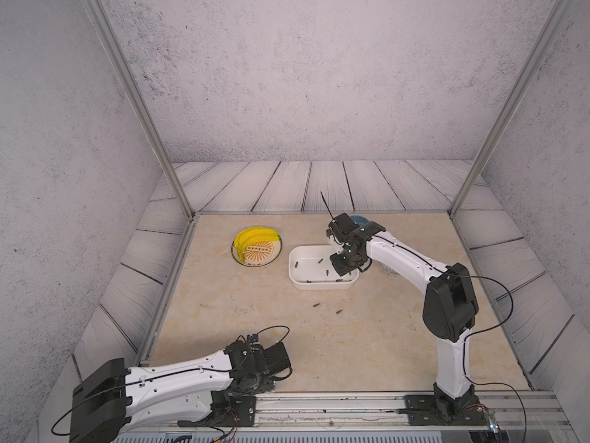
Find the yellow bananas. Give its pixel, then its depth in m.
(245, 237), 1.075 m
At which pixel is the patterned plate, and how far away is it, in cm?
(257, 254), 108.3 cm
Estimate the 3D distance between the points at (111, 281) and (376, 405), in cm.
80.3
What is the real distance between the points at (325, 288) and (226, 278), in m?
0.366
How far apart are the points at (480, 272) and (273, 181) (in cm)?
89.3
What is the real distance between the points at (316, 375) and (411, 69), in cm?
95.0
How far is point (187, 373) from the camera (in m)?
0.503
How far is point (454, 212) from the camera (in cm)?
124.0
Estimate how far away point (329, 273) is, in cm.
102.5
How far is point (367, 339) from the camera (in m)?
0.874
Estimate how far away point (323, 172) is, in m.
1.118
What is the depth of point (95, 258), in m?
0.714
